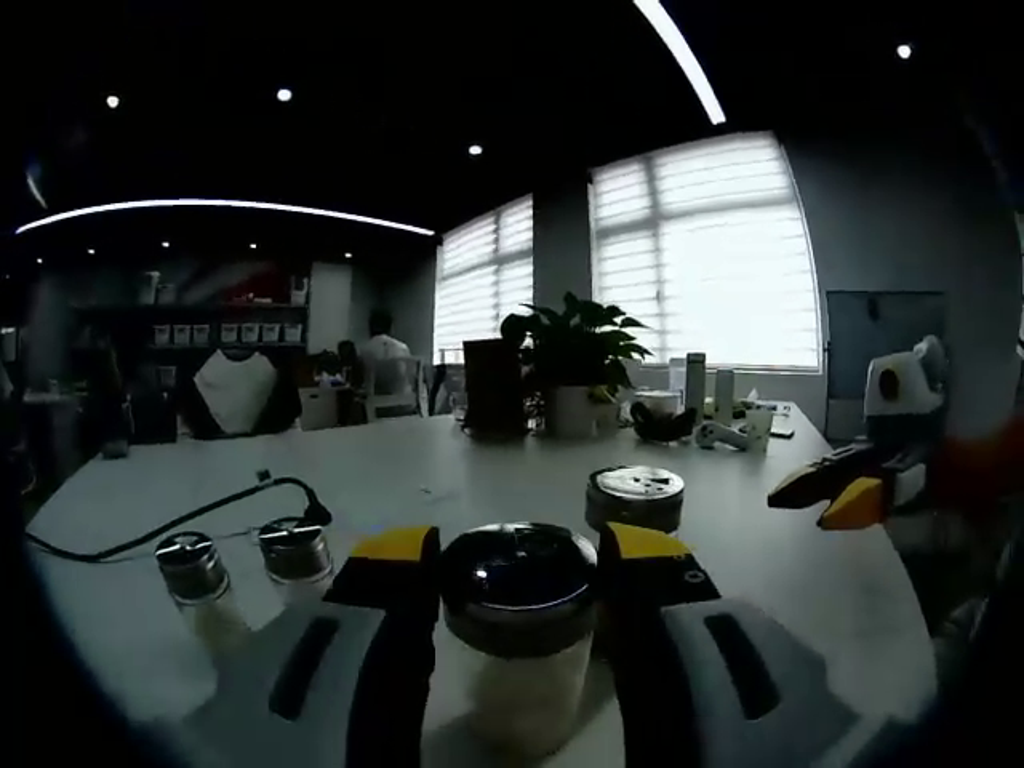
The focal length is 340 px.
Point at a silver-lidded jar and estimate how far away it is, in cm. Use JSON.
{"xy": [642, 496], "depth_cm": 14.7}
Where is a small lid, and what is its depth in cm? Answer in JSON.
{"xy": [517, 580], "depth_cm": 8.5}
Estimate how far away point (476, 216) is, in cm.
370.6
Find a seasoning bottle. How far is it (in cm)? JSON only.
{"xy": [293, 544], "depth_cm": 13.6}
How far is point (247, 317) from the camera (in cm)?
343.5
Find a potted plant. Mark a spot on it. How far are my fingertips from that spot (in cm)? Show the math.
Where the fingertips would meet: pixel (515, 509), depth ≈ 12.4 cm
Potted plant: pixel (573, 348), depth ≈ 81.9 cm
Ahead = object depth - fingertip depth = 81.9 - 12.4 = 69.5 cm
Right of the fingertips ≈ 12.9 cm
Down from the fingertips ≈ -12.8 cm
Distance = √(ahead² + right² + down²) = √(69.5² + 12.9² + (-12.8)²) = 71.8 cm
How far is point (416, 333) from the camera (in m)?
4.66
